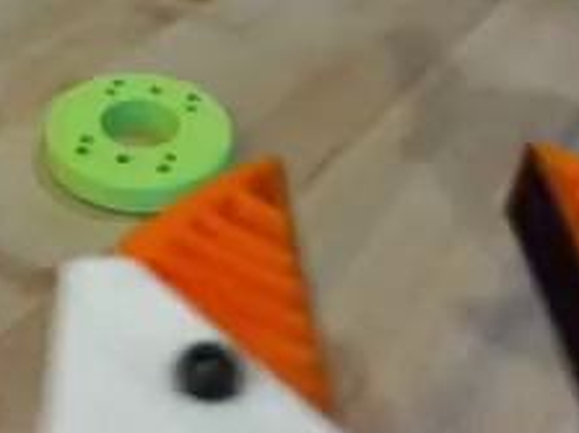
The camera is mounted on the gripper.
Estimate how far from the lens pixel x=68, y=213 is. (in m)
0.412

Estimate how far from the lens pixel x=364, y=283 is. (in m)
0.410

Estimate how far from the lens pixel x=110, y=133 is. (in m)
0.450

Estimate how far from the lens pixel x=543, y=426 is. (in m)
0.369

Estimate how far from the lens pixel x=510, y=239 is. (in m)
0.447

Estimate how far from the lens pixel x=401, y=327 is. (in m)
0.394

